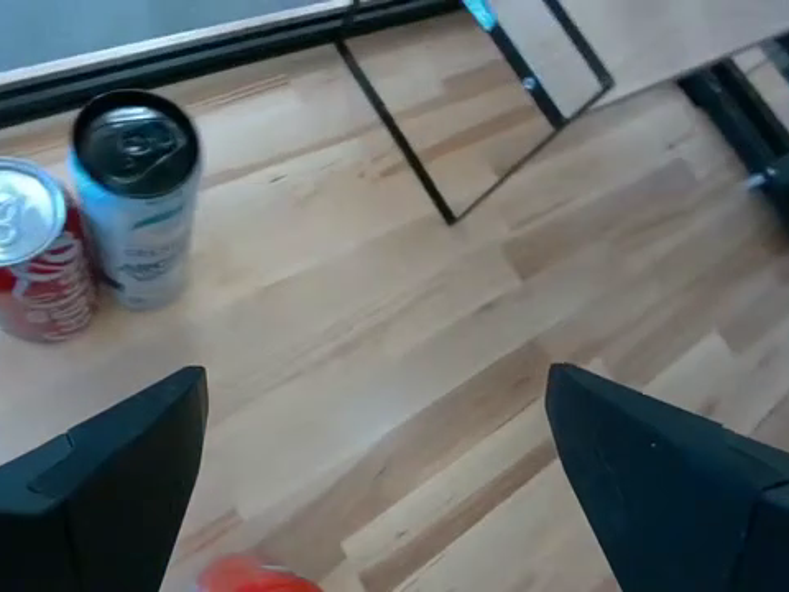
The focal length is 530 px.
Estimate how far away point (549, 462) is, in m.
0.41
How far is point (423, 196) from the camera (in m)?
0.46
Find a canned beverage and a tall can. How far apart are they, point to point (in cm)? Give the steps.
Canned beverage: pixel (4, 222), depth ≈ 23.4 cm
Tall can: pixel (135, 138), depth ≈ 23.0 cm
Difference across the image ≈ 7.0 cm
Depth difference = 23.4 − 23.0 = 0.4 cm
Total distance = √(difference across the image² + depth difference²) = √(7.0² + 0.4²) = 7.0 cm
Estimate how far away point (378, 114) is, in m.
0.47
